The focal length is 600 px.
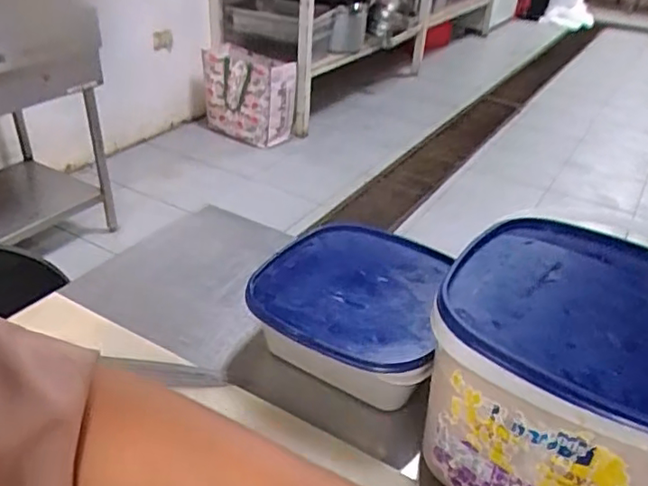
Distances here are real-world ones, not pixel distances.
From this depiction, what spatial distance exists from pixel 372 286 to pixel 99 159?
232.0 cm

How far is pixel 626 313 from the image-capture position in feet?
1.501

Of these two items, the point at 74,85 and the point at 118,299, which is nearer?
the point at 118,299

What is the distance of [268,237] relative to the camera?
871 mm

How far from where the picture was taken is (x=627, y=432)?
366 mm

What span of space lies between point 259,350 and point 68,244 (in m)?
2.278

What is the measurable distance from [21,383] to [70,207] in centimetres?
257.3

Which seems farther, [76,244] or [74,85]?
[76,244]

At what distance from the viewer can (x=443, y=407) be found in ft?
1.557

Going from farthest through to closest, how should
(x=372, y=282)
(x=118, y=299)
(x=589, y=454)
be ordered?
1. (x=118, y=299)
2. (x=372, y=282)
3. (x=589, y=454)

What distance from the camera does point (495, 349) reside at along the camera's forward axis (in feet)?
1.338

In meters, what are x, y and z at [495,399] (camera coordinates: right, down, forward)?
(0.123, 0.112, 0.425)

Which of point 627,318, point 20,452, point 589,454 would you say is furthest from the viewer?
point 627,318

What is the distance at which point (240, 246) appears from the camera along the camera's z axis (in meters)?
0.859

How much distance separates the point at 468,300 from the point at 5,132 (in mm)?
2531

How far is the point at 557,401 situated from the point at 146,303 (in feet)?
1.731

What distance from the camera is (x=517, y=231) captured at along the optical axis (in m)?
0.546

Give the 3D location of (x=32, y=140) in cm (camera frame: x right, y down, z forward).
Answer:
(-127.0, -44.5, 259.1)

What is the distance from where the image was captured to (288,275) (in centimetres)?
66.9

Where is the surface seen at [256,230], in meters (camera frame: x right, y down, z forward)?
(-0.099, -0.018, 0.879)

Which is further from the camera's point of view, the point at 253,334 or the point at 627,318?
the point at 253,334

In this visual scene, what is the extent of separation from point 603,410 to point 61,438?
0.310 m

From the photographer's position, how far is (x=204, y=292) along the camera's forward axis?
73.0cm
